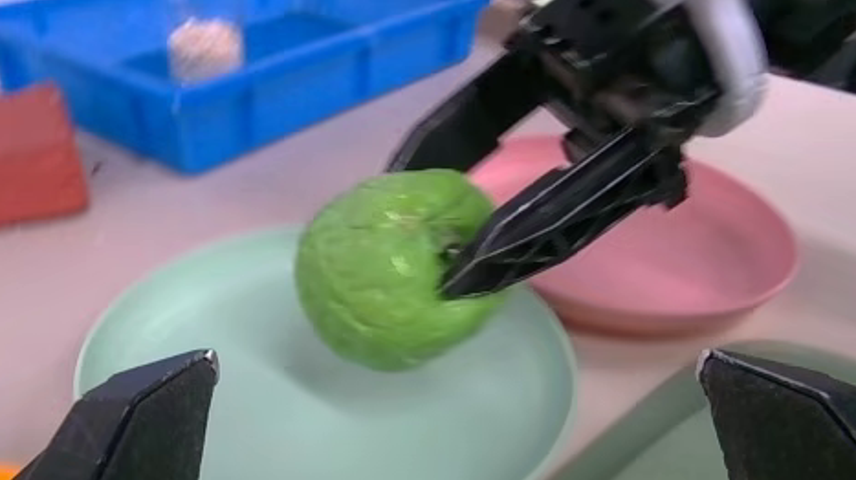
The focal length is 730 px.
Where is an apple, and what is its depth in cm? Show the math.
Pixel: (371, 259)
Edges: (387, 174), (406, 369)
Span in pixels = √((406 − 387)² + (369 − 174)²) = 196 px
True span ≈ 6.4 cm
Depth = focal length × true span / span in pixels = 730 × 6.4 / 196 = 23.8 cm
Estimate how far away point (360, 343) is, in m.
0.236
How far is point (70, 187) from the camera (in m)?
0.396
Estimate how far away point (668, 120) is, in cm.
21.2
